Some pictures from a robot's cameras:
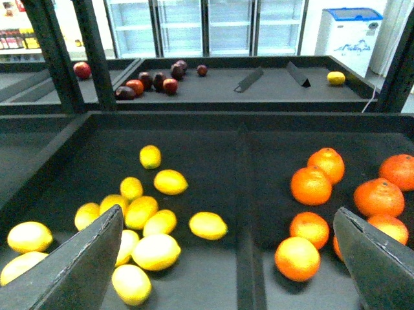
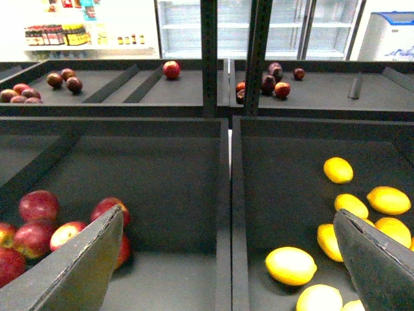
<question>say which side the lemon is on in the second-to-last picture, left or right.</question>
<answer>Left.</answer>
